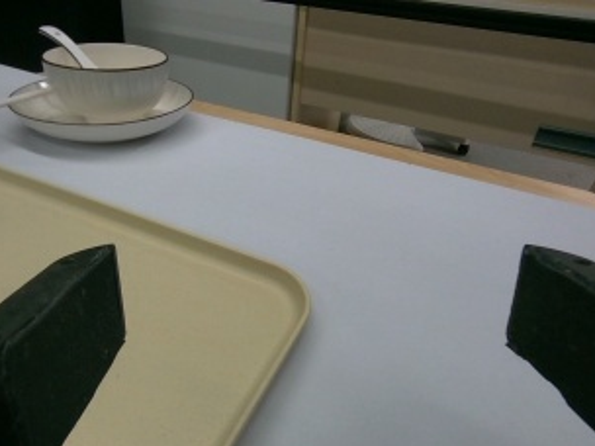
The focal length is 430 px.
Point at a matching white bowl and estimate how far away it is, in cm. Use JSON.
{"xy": [118, 89], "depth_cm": 37.9}
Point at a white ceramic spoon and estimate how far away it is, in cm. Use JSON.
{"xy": [51, 34], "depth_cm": 42.6}
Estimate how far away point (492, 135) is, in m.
1.311
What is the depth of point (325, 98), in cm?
148.5
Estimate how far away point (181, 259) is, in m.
0.268
